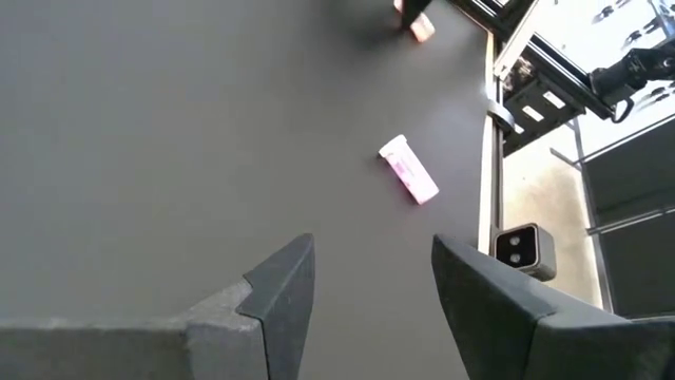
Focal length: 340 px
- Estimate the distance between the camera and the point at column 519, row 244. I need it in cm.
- ~30.8 centimetres
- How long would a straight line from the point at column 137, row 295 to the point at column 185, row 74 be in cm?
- ~16.3 centimetres
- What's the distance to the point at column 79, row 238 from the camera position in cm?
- ~18.0 centimetres
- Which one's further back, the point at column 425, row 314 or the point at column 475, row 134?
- the point at column 475, row 134
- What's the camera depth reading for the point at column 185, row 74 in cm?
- ~25.7 centimetres
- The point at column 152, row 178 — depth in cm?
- ~21.2 centimetres
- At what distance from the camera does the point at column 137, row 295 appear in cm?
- ~18.1 centimetres
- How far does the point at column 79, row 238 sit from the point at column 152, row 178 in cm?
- ~5.1 centimetres
